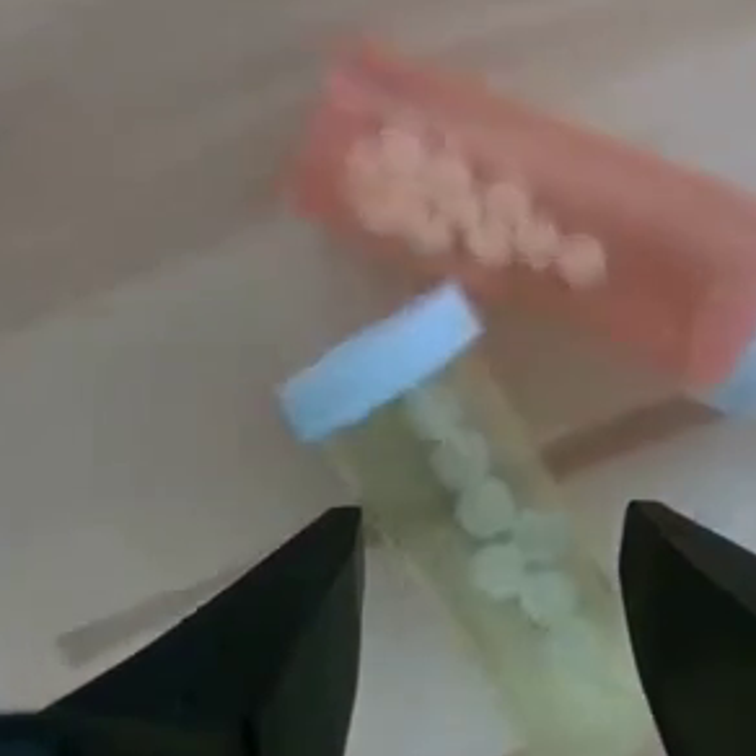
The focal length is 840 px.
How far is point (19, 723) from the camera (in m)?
0.036
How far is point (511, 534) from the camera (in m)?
0.116
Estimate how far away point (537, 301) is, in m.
0.113
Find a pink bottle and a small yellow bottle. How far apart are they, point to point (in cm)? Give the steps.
Pink bottle: pixel (488, 195), depth ≈ 10.8 cm
Small yellow bottle: pixel (394, 402), depth ≈ 10.9 cm
Difference in the image plane ≈ 2.9 cm
Depth difference = 10.9 - 10.8 = 0.1 cm
Straight-line distance = √(difference in the image plane² + depth difference²) = √(2.9² + 0.1²) = 2.9 cm
